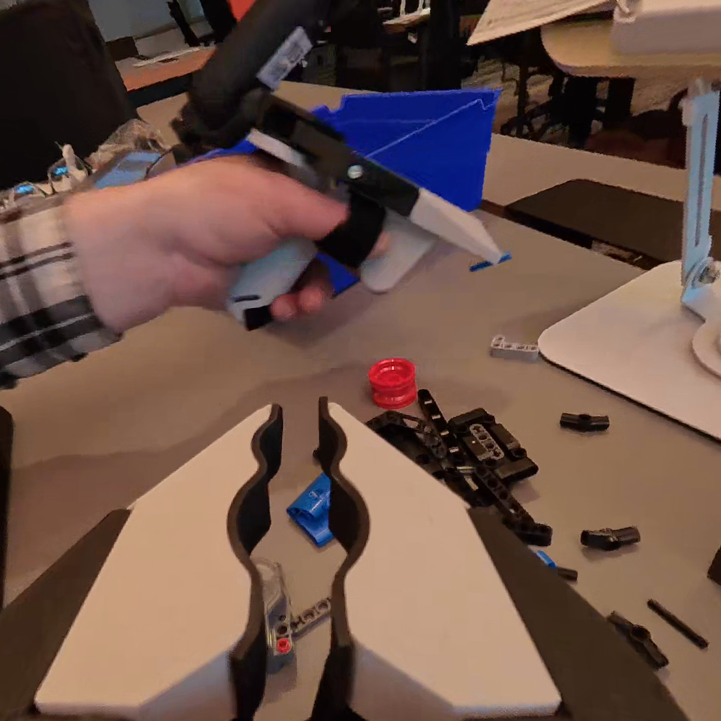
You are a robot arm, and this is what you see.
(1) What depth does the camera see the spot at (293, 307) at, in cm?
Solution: About 33.7 cm.
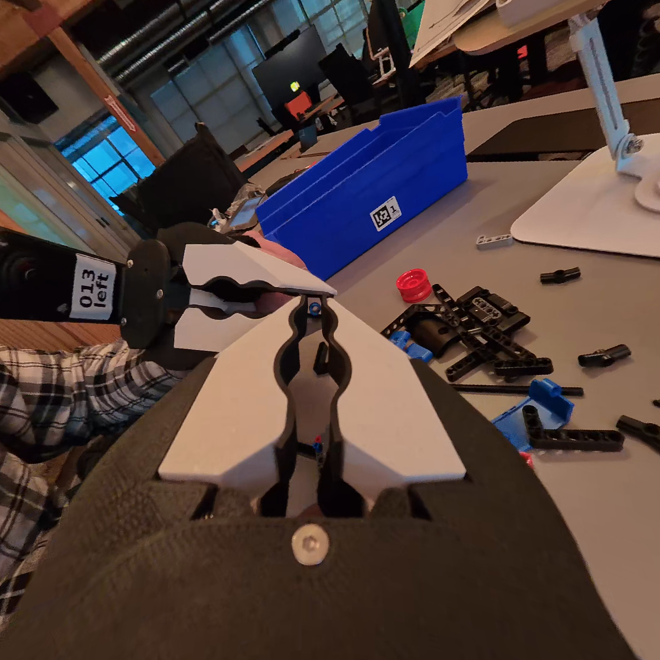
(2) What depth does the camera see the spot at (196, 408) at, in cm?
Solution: About 7.6 cm.
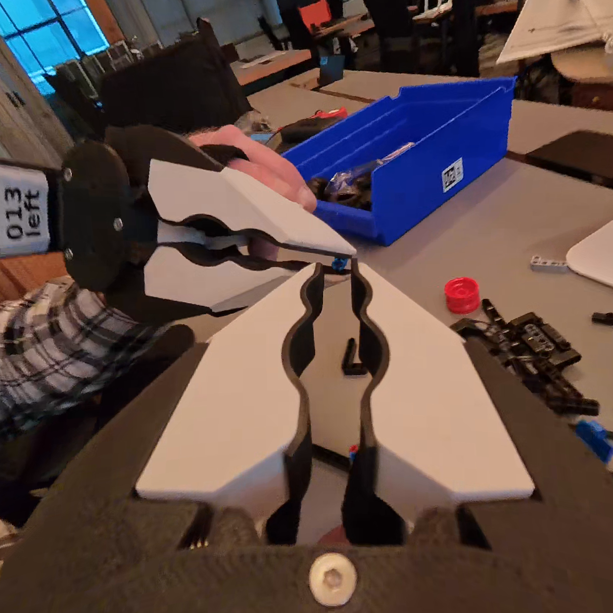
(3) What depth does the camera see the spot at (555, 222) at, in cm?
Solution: About 41.2 cm.
